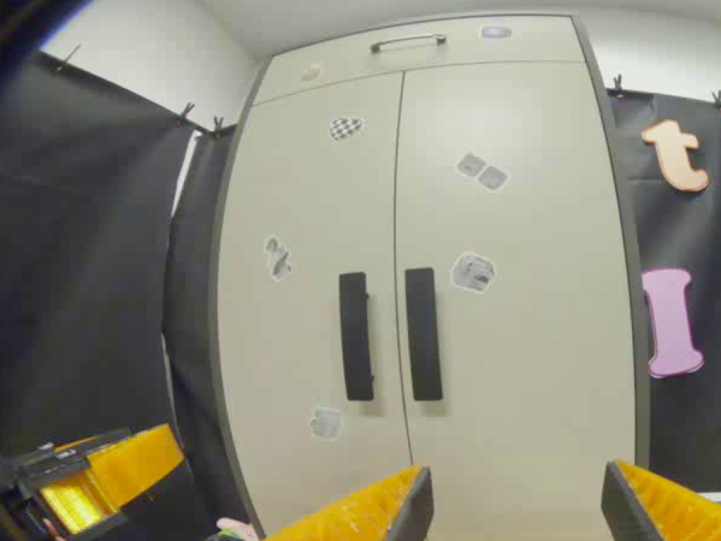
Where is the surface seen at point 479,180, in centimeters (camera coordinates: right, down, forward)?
(12.7, -11.8, 41.1)

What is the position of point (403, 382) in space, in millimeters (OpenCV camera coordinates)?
(43, 137, 402)

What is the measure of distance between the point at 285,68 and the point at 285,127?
16.4 centimetres

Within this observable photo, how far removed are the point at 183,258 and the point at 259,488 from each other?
2.950ft

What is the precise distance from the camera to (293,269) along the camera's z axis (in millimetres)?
471

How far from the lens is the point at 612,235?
0.34 m

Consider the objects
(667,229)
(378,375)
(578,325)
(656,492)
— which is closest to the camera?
(656,492)

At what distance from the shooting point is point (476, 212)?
40.3 centimetres

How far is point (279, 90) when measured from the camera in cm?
56.1

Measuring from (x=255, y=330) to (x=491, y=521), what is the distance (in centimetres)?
38.6

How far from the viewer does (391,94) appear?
48.8cm

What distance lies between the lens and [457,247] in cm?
40.2

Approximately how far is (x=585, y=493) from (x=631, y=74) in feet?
4.45

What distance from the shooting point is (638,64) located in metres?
0.90

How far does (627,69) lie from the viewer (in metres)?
0.91

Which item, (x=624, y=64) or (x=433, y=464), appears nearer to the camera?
(x=433, y=464)

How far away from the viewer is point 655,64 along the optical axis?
0.88 m

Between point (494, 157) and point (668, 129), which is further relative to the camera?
point (668, 129)

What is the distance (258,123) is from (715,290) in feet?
3.62

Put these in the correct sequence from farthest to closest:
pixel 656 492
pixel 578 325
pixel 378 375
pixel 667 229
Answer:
1. pixel 667 229
2. pixel 378 375
3. pixel 578 325
4. pixel 656 492

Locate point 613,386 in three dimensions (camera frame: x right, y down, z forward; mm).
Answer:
(252, 133, 312)

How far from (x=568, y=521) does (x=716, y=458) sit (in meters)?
0.77

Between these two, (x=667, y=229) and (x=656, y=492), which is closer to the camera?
(x=656, y=492)
